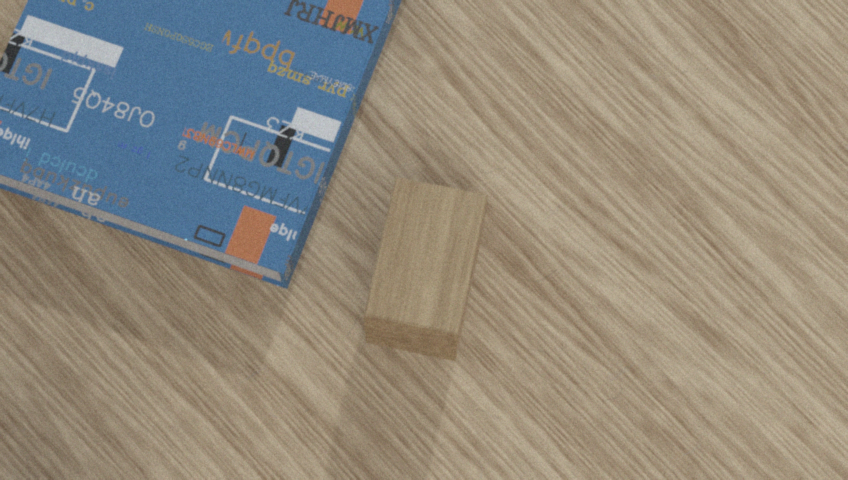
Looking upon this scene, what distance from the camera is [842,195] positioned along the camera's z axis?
2.652 feet

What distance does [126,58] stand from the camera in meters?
0.799

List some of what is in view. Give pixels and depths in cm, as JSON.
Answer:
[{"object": "block", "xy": [424, 268], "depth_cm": 74.9}]

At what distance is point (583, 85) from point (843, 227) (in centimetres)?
12.9

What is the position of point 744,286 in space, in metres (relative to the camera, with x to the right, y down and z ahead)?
(0.137, 0.020, 0.796)

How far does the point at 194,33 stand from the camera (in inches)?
31.59

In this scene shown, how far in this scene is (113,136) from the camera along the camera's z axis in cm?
78.8

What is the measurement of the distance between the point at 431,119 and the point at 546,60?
5.8 centimetres

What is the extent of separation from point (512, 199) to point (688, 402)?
0.379 feet

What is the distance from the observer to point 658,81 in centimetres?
82.3

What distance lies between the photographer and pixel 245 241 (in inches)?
30.51

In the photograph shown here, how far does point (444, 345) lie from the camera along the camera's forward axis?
76.2 centimetres

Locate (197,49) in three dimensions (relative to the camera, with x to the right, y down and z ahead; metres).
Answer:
(-0.098, -0.082, 0.800)

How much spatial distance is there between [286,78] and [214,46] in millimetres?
35

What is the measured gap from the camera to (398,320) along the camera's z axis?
0.742 meters
